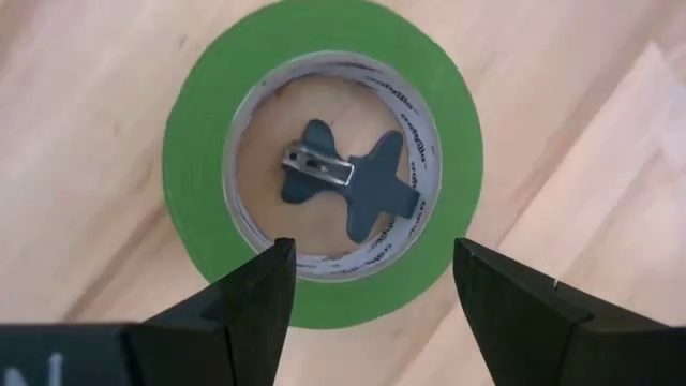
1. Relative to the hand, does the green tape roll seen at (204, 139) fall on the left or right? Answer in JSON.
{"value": "left"}
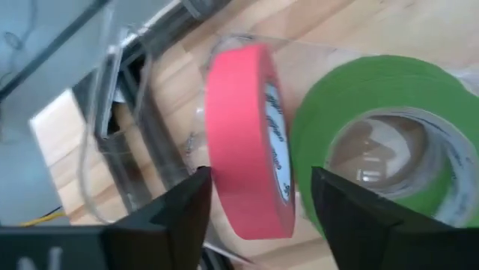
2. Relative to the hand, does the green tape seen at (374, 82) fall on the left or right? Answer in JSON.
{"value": "right"}
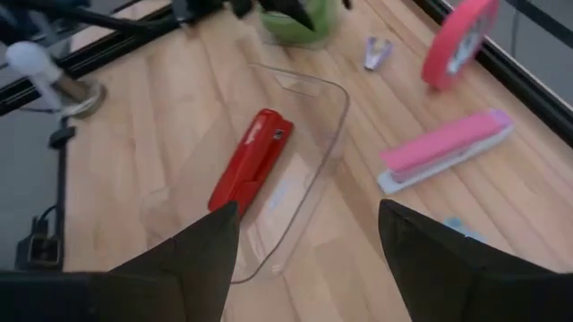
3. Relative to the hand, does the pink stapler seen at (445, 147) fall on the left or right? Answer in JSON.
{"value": "right"}
